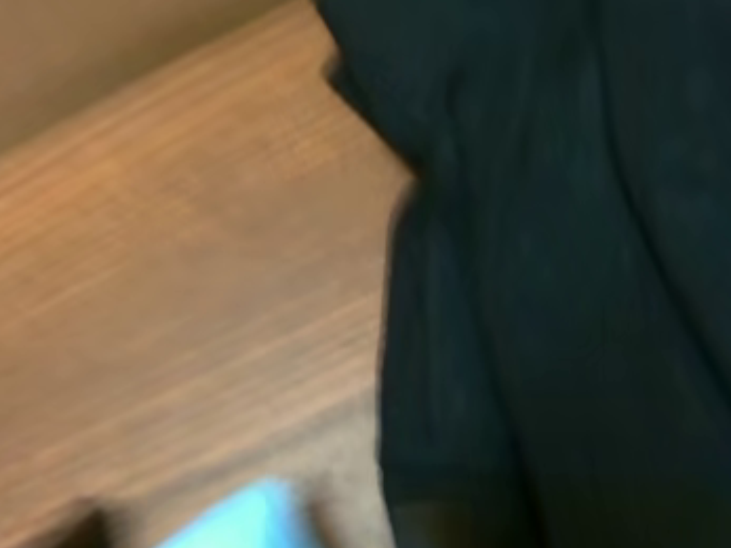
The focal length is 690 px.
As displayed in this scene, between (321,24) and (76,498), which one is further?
(321,24)

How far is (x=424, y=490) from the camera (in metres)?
0.214

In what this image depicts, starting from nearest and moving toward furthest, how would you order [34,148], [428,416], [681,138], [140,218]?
[428,416], [681,138], [140,218], [34,148]

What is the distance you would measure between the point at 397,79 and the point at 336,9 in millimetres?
44

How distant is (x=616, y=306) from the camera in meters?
0.227

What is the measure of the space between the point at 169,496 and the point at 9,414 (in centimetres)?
7.5

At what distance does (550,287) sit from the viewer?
229mm

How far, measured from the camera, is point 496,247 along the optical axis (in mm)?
237

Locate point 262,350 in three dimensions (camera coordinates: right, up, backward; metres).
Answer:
(-0.038, -0.028, -0.247)

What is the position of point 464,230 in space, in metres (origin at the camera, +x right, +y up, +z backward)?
(0.033, 0.015, -0.243)

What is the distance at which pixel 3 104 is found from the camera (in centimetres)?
27.9

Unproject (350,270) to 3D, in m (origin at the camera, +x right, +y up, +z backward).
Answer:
(-0.006, 0.001, -0.257)

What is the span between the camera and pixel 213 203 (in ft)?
0.899

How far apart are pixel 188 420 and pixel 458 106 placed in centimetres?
14.9

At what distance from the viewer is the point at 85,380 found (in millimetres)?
249

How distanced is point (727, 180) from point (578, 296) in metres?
0.063

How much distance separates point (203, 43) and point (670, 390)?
0.767 ft

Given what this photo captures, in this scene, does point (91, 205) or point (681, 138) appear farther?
point (91, 205)

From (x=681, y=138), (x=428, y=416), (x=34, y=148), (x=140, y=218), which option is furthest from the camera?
(x=34, y=148)

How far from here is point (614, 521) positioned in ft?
0.649

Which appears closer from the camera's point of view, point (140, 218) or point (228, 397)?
point (228, 397)

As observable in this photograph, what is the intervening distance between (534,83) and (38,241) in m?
0.206

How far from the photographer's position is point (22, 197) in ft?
0.936
